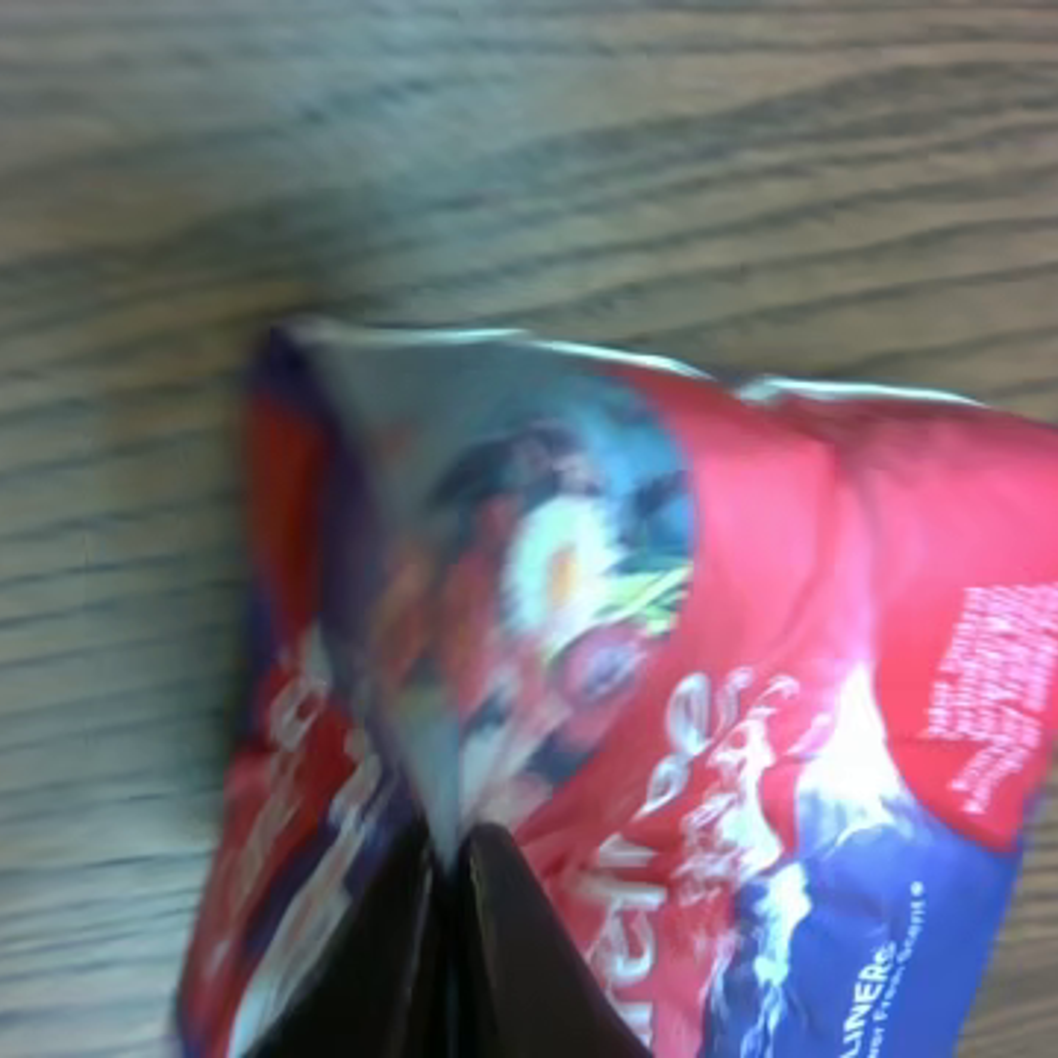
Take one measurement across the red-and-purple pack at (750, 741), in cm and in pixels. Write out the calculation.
Actual size ≈ 11.4 cm
Endpoints: (257, 683), (1042, 776)
Apparent size = √((1042 − 257)² + (776 − 683)²) = 790 px
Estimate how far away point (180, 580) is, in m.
0.161
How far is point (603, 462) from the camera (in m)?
0.114
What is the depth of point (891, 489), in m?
0.121
